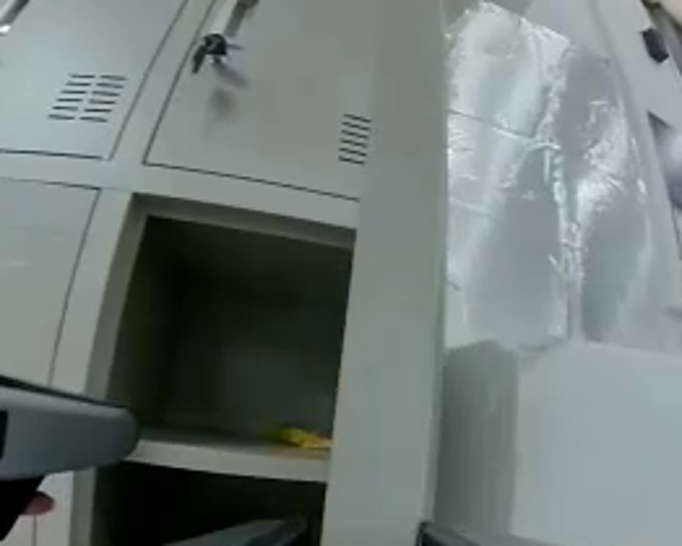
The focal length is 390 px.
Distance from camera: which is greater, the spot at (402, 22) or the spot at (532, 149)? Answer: the spot at (532, 149)
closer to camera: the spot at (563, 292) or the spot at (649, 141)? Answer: the spot at (563, 292)
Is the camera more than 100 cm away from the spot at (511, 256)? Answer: no
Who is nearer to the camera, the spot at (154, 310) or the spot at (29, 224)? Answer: the spot at (29, 224)
